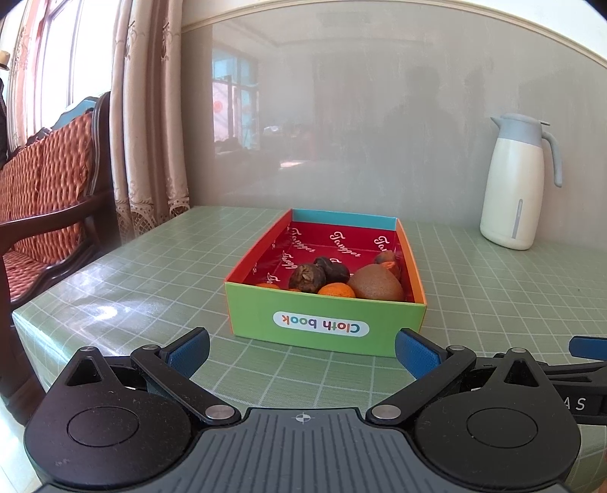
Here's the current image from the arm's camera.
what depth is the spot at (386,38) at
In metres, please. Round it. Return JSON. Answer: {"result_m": 0.46}
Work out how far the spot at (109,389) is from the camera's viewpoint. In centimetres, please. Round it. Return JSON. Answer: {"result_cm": 6}
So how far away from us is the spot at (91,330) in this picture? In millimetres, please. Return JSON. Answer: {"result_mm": 238}
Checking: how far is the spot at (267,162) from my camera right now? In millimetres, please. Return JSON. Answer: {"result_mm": 663}
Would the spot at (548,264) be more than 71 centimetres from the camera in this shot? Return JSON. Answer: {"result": false}
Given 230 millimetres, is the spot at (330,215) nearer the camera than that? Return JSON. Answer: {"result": false}
